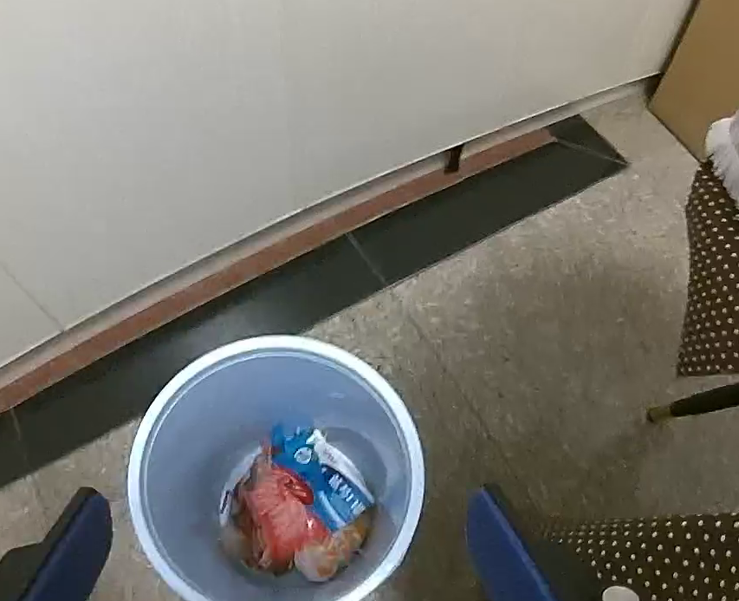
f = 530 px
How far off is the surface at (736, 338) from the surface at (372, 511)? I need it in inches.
17.3 inches

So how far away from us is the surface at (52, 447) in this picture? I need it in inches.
25.3 inches

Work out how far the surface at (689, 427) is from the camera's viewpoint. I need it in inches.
28.1 inches

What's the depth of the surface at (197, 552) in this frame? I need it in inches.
18.6 inches

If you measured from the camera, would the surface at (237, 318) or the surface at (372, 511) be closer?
the surface at (372, 511)

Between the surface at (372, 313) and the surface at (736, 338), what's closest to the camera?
the surface at (736, 338)

